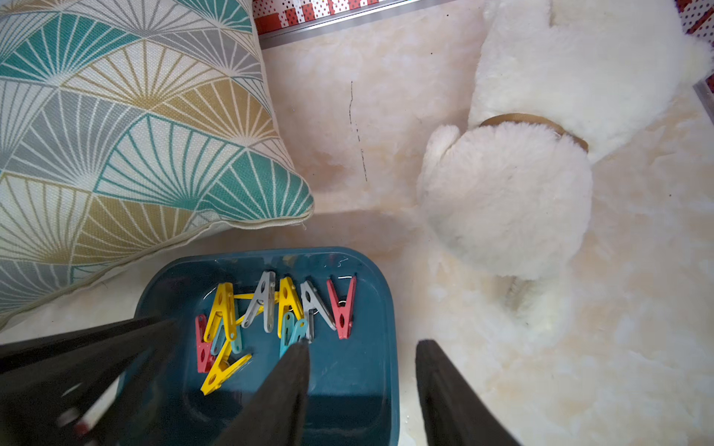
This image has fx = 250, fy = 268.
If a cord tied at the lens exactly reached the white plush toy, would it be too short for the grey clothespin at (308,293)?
yes
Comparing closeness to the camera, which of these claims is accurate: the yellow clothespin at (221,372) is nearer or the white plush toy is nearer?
the white plush toy is nearer
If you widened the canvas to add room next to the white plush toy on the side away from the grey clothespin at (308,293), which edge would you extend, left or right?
right
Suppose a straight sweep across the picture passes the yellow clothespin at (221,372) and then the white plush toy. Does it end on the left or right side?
right
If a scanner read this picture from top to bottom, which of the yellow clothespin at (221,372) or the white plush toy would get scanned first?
the white plush toy
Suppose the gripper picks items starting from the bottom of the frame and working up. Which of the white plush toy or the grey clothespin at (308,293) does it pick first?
the grey clothespin
